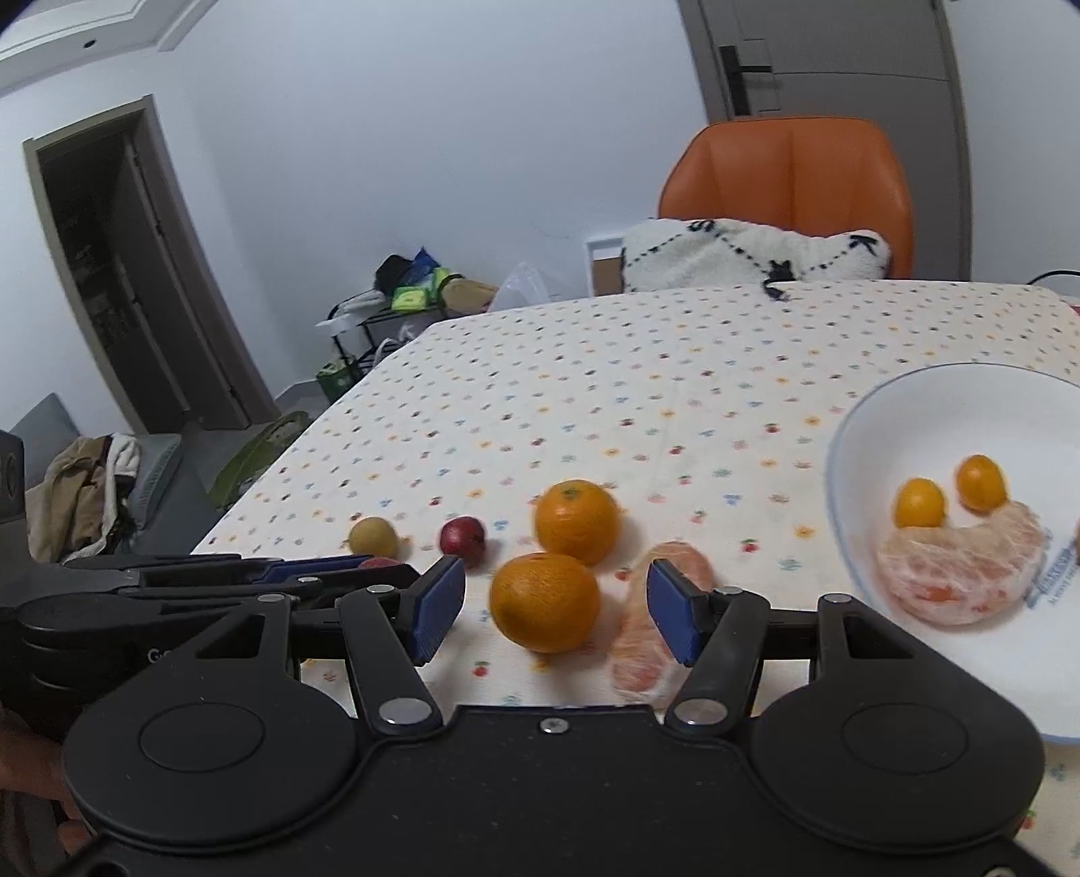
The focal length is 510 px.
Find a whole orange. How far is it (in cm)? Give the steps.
Location: (545, 598)
Edge pixels: (489, 603), (600, 603)
Size in pixels = 600 − 489 = 111 px
Real size ≈ 3.9 cm
Depth = focal length × real size ÷ size in pixels = 510 × 3.9 ÷ 111 = 17.9 cm
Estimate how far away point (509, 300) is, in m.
1.633
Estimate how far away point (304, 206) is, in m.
1.896
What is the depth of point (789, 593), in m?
0.180
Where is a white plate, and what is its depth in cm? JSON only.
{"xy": [928, 418], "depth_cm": 19.8}
